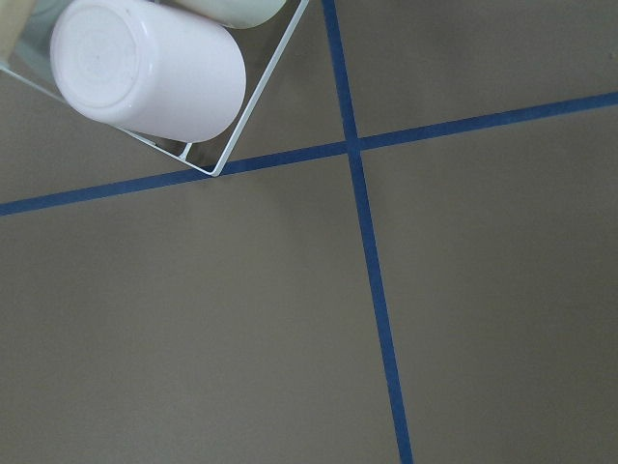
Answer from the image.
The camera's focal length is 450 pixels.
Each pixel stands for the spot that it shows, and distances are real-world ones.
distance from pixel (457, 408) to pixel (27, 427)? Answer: About 35.4 centimetres
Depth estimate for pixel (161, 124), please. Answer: About 23.0 centimetres
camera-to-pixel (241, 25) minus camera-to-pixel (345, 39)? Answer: About -7.6 centimetres
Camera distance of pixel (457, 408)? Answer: About 35.5 centimetres
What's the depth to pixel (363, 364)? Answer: About 35.8 centimetres
